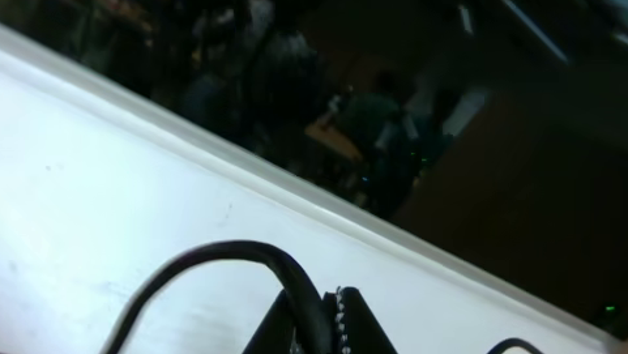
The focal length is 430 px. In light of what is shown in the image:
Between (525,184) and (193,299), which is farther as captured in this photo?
(525,184)

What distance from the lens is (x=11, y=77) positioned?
41.6 cm

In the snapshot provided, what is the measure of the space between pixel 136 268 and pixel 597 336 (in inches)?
36.68

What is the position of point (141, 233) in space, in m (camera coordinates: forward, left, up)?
(0.521, 0.210, -0.068)

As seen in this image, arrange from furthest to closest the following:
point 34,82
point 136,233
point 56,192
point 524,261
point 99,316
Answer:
1. point 524,261
2. point 99,316
3. point 136,233
4. point 56,192
5. point 34,82

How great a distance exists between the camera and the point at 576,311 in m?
0.953

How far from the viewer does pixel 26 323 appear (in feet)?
1.775

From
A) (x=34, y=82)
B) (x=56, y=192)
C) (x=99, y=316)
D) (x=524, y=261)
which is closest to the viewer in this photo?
(x=34, y=82)

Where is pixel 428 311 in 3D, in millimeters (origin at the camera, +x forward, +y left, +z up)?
(707, -191, -222)

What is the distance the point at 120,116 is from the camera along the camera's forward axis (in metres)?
0.455

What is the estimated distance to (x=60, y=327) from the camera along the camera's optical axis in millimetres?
554

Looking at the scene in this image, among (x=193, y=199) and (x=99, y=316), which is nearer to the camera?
(x=193, y=199)

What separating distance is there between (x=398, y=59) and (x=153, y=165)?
38.64 inches

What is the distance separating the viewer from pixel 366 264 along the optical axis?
627 millimetres

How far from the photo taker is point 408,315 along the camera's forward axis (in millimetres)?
698

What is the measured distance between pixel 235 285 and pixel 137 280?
12.6 centimetres

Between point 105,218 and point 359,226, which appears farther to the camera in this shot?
point 359,226

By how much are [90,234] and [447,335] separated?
0.591 meters

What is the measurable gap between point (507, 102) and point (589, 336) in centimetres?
66.4

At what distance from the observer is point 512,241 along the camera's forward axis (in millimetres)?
1093

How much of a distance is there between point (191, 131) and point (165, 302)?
241 millimetres

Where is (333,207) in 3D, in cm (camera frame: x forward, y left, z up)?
(58.3, -2.7, -4.0)

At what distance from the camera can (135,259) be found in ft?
1.755
